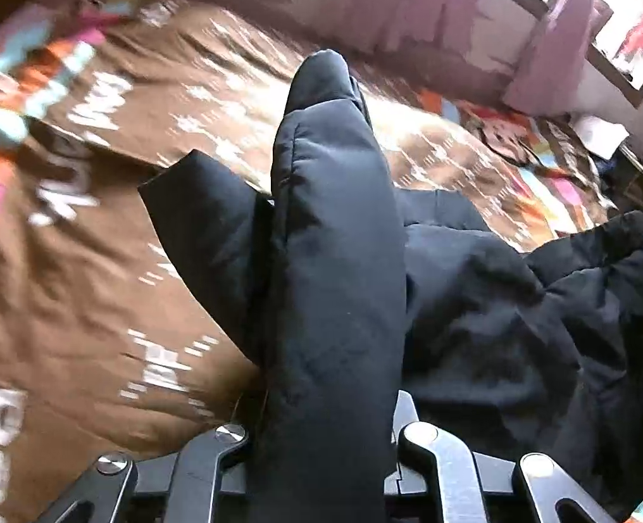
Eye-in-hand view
Of the spot at 366,387 and the spot at 612,113, the one nearer the lens is the spot at 366,387.
In this photo, of the spot at 493,123 and the spot at 509,223, the one closer to the camera is the spot at 509,223.
The spot at 612,113 and the spot at 493,123 are 91.7 cm apart.
The image puts the spot at 552,205 at a depth of 99.0 cm.
For the spot at 359,23 versus the spot at 499,97, the deeper object is the spot at 499,97.
